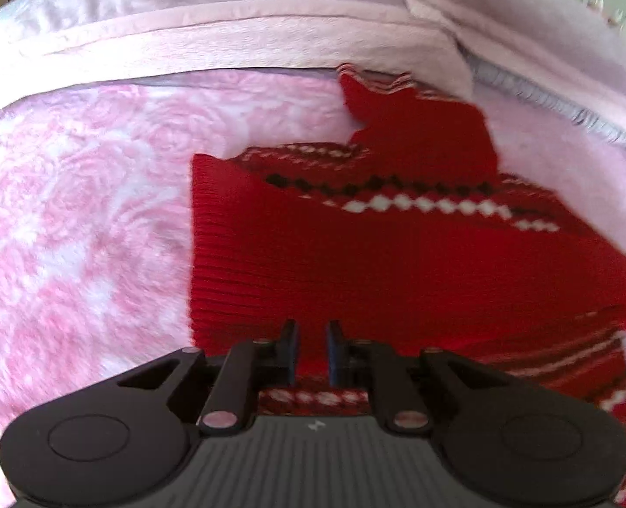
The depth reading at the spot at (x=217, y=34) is 304 mm.
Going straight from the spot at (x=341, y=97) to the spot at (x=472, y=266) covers 246 mm.
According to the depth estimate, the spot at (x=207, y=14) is 283 mm from the camera.
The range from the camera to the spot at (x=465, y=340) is 201 mm.
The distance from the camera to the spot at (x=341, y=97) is 350 mm.
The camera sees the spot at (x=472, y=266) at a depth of 229 mm.
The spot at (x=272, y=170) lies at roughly 249 mm from the camera.
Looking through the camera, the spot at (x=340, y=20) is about 309 mm away.
